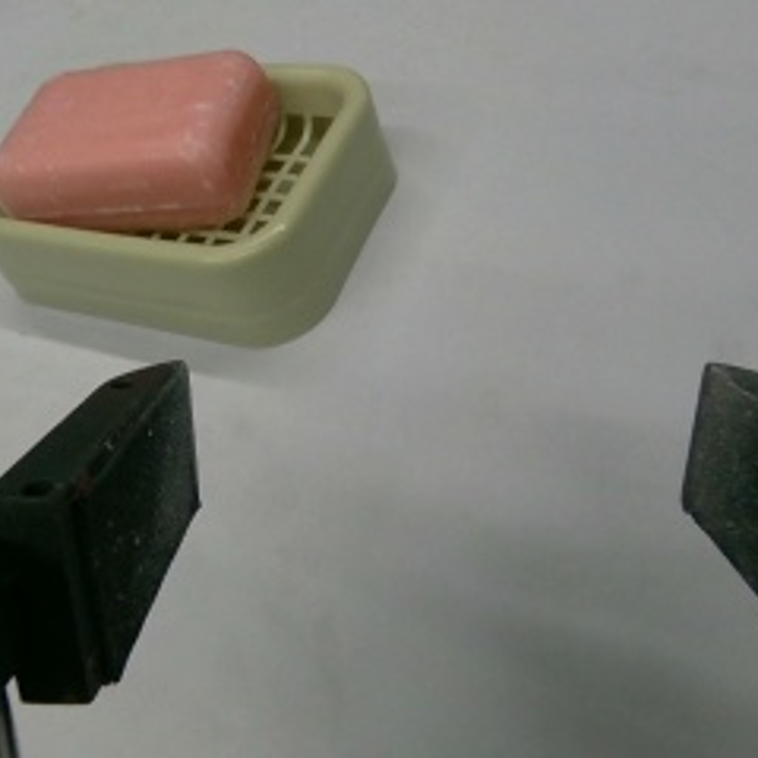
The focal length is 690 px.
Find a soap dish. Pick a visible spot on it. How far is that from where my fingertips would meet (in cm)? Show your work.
Where the fingertips would meet: pixel (438, 418), depth ≈ 11.2 cm
Soap dish: pixel (238, 285), depth ≈ 17.6 cm
Ahead = object depth − fingertip depth = 17.6 − 11.2 = 6.4 cm
Right of the fingertips ≈ -4.6 cm
Down from the fingertips ≈ -3.0 cm
Straight-line distance = √(ahead² + right² + down²) = √(6.4² + (-4.6)² + (-3.0)²) = 8.4 cm
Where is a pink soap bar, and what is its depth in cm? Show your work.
Location: (131, 153)
Edge pixels: (4, 140), (270, 140)
Span in the image = 270 − 4 = 266 px
Real span ≈ 7.9 cm
Distance = focal length × real span / span in the image = 690 × 7.9 / 266 = 20.5 cm
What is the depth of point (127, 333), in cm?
21.0
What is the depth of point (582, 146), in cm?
21.3
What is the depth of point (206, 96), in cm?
19.1
